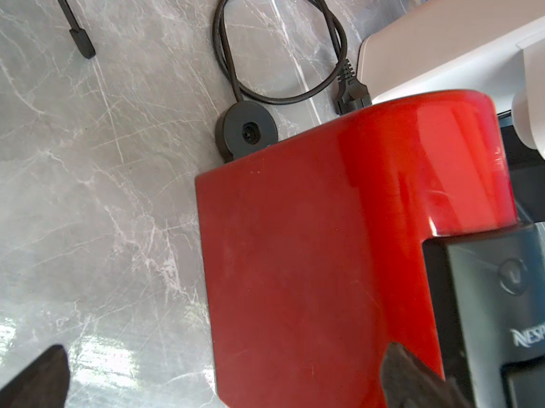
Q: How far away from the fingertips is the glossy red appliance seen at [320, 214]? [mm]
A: Roughly 89 mm
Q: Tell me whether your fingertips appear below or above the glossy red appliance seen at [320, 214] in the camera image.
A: Below
